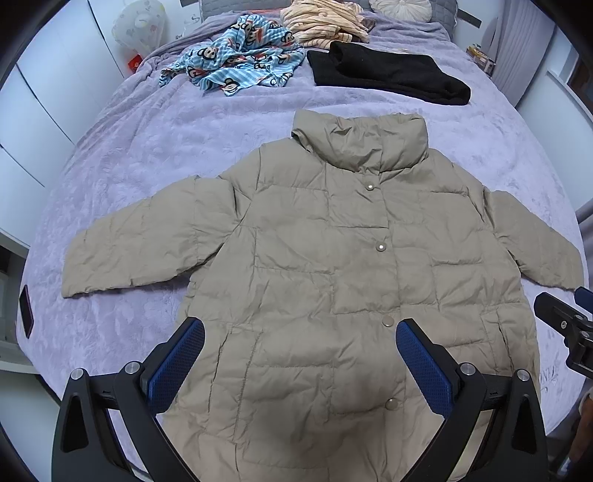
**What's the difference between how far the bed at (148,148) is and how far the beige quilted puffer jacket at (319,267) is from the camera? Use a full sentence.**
The difference in camera distance, the bed at (148,148) minus the beige quilted puffer jacket at (319,267), is 13.0 cm.

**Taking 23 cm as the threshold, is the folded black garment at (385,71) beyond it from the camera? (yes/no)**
Yes.

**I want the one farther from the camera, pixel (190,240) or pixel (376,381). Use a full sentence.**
Comparing pixel (376,381) and pixel (190,240), the more distant object is pixel (190,240).

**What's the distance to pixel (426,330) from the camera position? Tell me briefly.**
The distance from the camera to pixel (426,330) is 23.5 cm.

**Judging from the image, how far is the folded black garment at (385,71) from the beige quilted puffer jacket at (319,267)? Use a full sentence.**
The real-world distance between the folded black garment at (385,71) and the beige quilted puffer jacket at (319,267) is approximately 57.1 cm.

